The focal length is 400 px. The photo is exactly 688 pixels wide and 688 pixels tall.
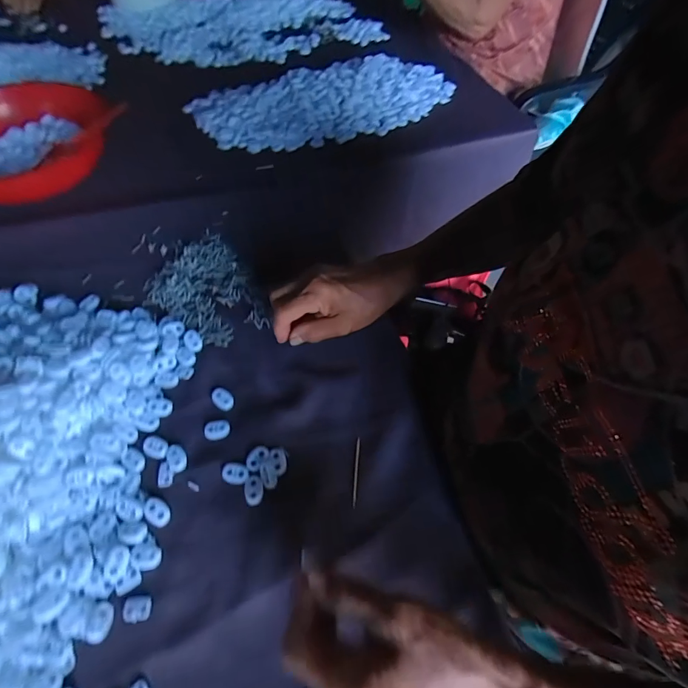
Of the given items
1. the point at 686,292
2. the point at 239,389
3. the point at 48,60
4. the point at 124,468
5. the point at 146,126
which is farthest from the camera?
the point at 48,60

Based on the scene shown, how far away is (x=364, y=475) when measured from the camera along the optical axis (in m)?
0.350

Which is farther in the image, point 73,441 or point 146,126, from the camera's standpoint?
point 146,126

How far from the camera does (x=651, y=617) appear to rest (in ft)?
0.591

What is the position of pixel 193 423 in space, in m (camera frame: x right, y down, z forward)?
(-0.137, 0.073, 0.366)

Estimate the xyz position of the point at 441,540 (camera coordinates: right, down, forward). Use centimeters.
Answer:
(7.7, 15.7, 31.9)

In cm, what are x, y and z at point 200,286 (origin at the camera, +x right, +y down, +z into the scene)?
(-16.4, -6.6, 45.7)

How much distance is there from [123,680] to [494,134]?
0.802 meters

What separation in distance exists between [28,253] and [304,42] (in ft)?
2.223

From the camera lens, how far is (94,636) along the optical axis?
27.3cm

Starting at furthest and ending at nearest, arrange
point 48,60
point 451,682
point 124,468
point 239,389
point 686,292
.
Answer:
point 48,60 > point 239,389 > point 124,468 > point 451,682 > point 686,292

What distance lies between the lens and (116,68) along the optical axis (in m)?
0.820

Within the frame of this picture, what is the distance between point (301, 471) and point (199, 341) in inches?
6.64

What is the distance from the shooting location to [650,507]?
180mm

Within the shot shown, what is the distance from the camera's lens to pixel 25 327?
399 mm

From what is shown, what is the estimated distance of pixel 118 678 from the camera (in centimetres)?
26.9

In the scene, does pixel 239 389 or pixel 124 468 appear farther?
pixel 239 389

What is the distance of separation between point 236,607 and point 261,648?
1.25 inches

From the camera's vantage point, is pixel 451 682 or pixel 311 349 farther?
pixel 311 349

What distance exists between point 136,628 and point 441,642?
0.215 meters

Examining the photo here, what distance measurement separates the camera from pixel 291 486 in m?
0.341

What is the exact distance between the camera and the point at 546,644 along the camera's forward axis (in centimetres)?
32.8

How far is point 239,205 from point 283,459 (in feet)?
1.334
